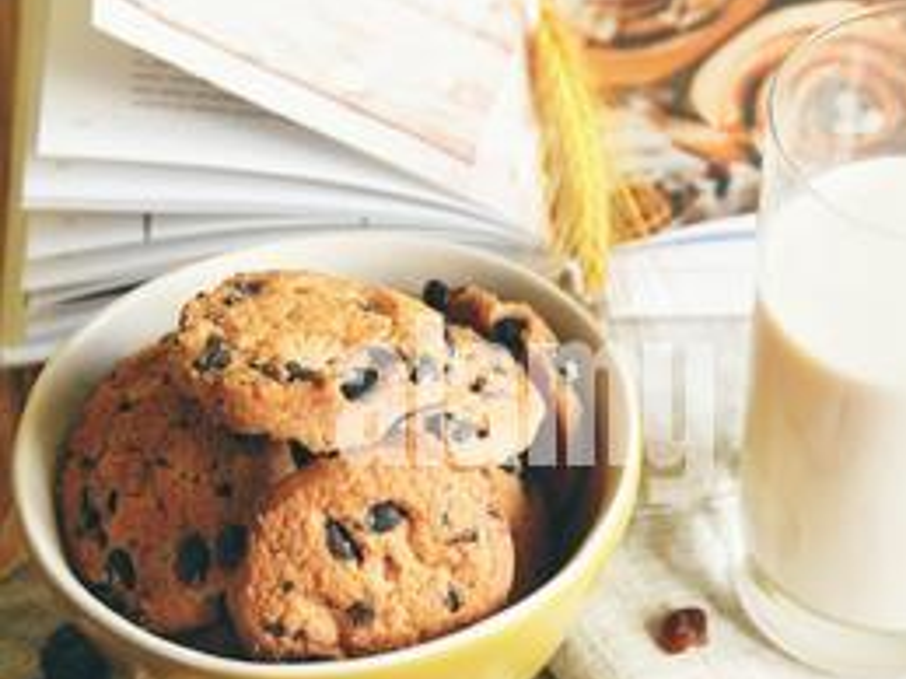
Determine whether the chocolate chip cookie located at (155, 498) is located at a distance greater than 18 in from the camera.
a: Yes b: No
a
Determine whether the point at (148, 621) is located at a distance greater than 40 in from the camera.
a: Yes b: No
b
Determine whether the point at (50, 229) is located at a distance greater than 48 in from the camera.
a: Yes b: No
b
